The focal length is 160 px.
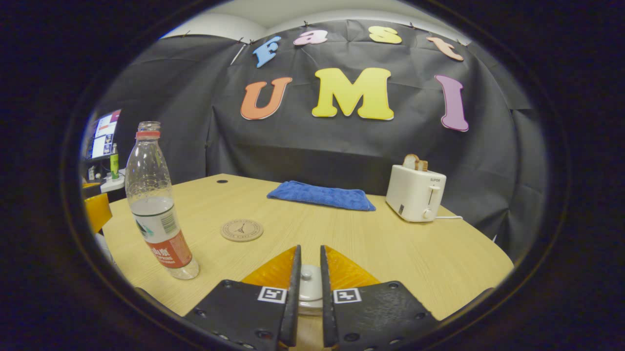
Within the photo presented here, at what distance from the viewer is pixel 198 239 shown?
217 mm

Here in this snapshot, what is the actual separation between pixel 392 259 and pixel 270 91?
946 mm

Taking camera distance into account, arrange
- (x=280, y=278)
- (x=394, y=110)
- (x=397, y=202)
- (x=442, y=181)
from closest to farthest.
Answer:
(x=280, y=278) → (x=442, y=181) → (x=397, y=202) → (x=394, y=110)

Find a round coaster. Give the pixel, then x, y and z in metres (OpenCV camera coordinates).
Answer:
(241, 230), at (-0.149, 0.119, 0.280)

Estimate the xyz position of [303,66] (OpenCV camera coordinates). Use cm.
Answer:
(-5.9, -70.1, 63.0)

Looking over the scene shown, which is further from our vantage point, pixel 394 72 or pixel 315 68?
pixel 315 68

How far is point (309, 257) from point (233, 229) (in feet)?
0.559

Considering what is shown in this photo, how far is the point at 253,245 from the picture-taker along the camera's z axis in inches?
9.57

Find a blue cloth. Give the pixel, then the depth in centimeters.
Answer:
(322, 195), 52.4 centimeters

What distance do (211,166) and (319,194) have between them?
2.710 ft

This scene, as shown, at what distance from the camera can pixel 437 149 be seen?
0.463 m

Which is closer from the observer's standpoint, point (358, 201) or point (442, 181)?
point (442, 181)

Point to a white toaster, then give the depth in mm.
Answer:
[415,192], 351 mm

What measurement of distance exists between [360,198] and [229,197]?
453 millimetres

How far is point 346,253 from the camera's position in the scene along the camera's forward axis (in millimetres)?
244

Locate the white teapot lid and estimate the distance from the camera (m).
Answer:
(307, 287), 0.073 m

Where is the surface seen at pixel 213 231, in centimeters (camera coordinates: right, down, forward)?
(-21.2, 12.3, 25.9)

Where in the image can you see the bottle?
(156,209)

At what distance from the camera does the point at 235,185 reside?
2.017ft

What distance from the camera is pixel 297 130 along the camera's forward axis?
67.6cm

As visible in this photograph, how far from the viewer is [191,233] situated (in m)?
0.227

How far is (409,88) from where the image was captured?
44.7 cm
